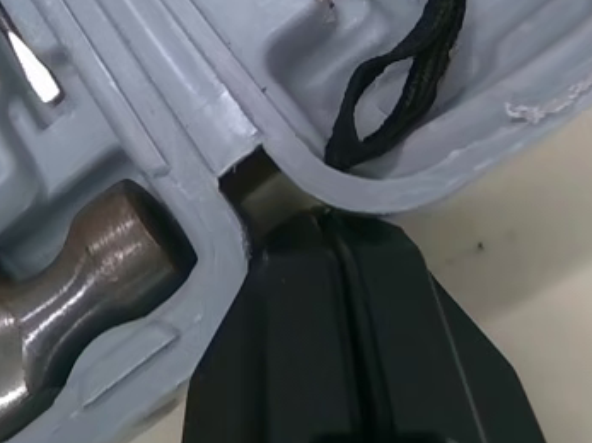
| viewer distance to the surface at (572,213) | 11 centimetres. |
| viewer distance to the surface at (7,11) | 11 centimetres. |
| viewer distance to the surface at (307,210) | 9 centimetres. |
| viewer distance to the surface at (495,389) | 6 centimetres. |
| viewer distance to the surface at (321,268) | 7 centimetres. |
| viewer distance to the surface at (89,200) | 10 centimetres. |
